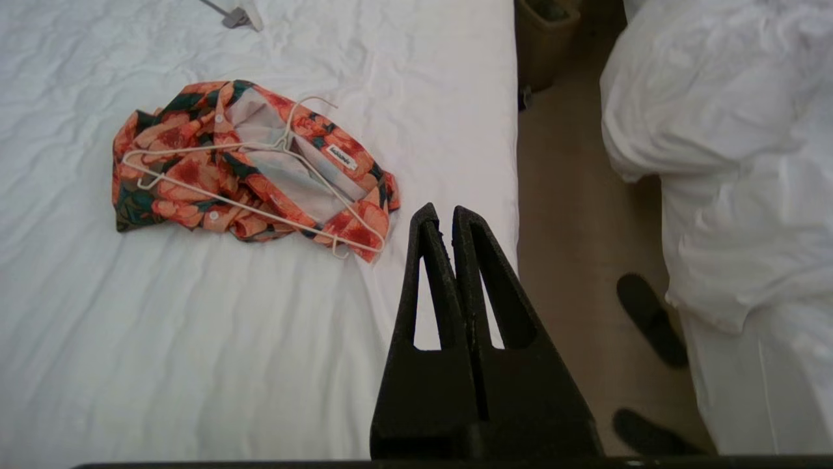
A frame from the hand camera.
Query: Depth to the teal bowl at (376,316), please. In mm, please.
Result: I don't see any teal bowl in this image.
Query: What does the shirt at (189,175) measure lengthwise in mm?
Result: Roughly 425 millimeters at its longest.
